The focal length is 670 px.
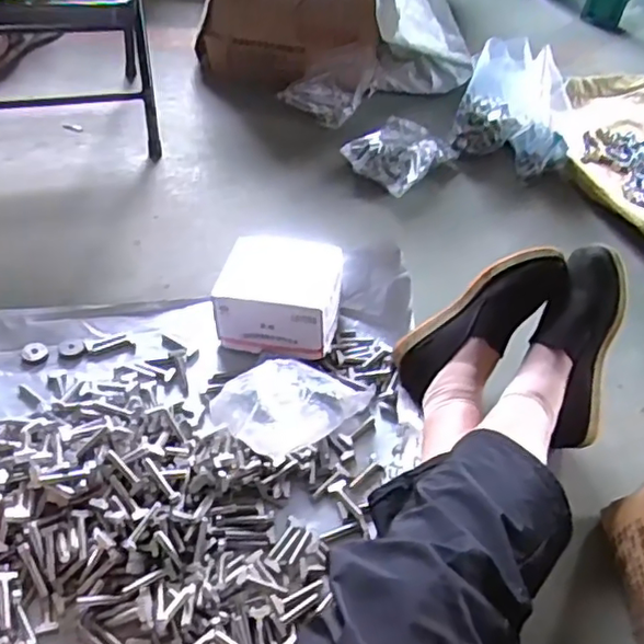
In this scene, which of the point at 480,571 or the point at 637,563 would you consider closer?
the point at 480,571

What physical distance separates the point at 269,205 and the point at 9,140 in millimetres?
466

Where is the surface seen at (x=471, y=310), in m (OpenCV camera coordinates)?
(0.183, -0.014, 0.819)

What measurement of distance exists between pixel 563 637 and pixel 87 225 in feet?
2.81

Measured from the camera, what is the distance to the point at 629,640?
685 millimetres

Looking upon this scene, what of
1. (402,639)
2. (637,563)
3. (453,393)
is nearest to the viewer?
(402,639)

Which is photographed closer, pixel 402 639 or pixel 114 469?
pixel 402 639

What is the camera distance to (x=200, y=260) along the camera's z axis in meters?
1.02

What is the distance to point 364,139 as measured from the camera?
1192 millimetres

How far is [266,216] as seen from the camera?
3.673 ft

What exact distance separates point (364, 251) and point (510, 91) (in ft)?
1.67

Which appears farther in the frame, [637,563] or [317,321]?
[317,321]

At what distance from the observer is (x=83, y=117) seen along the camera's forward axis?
1.24 metres

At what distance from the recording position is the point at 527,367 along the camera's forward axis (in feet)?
2.52

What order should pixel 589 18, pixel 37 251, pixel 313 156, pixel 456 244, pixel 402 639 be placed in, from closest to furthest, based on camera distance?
pixel 402 639
pixel 37 251
pixel 456 244
pixel 313 156
pixel 589 18

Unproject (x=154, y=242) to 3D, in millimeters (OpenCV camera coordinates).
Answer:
(-259, -123, 1035)

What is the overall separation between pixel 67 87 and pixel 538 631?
50.28 inches

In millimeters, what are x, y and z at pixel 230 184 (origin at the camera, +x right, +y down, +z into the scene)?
(-160, -240, 1168)

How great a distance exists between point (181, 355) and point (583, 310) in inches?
19.56

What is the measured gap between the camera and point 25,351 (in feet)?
2.81

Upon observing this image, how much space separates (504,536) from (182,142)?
95.2 cm

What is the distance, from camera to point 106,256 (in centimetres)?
99.3

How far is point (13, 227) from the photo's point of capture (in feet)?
3.34
